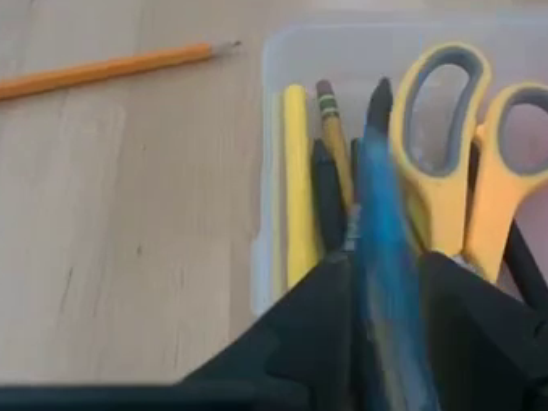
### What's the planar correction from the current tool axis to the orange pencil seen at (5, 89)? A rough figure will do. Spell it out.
One hundred fifty-four millimetres to the left, nineteen millimetres up.

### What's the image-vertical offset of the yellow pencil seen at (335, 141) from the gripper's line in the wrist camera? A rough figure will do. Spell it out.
Two millimetres up.

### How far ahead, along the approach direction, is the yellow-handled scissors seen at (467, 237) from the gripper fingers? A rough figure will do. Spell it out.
Seventy-four millimetres.

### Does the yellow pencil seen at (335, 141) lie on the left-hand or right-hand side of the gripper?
Left.

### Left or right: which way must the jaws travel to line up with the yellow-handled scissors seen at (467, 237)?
Right.

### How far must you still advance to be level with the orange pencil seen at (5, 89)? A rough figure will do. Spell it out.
One hundred twenty-eight millimetres.

